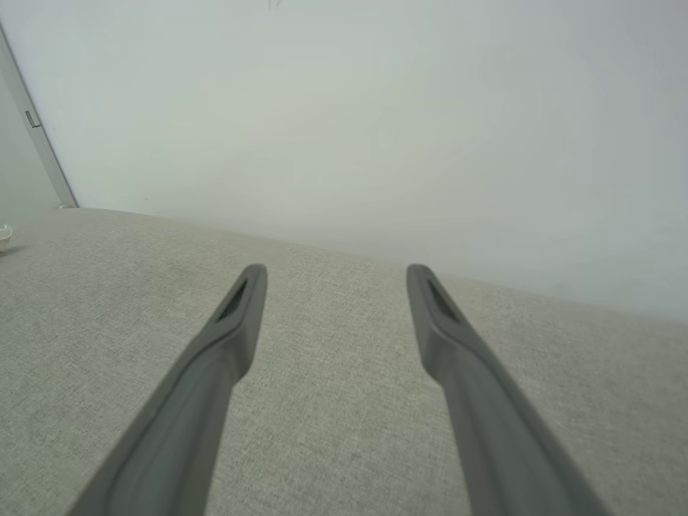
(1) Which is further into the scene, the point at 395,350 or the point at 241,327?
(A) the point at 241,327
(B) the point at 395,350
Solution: B
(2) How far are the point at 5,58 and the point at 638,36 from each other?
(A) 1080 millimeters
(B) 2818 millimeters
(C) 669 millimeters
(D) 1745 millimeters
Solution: A
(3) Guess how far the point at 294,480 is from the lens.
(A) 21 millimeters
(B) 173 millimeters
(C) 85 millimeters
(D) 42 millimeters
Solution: B
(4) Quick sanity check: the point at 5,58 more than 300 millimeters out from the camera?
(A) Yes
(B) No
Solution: A
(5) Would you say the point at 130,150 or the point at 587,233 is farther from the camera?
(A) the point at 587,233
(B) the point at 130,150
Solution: B
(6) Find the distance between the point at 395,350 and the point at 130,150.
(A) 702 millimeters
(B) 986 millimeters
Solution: A
